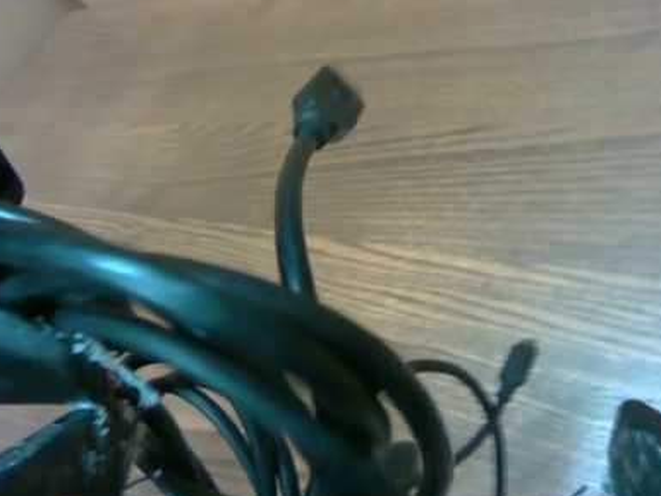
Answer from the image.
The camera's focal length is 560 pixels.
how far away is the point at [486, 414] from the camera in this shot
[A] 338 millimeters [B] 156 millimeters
A
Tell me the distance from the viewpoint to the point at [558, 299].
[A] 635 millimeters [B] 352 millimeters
B
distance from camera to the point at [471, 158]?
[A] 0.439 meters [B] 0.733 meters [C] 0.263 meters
A
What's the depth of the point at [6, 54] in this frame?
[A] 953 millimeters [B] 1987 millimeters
A
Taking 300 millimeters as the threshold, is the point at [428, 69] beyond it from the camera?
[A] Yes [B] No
A
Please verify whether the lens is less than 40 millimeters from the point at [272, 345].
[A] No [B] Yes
A
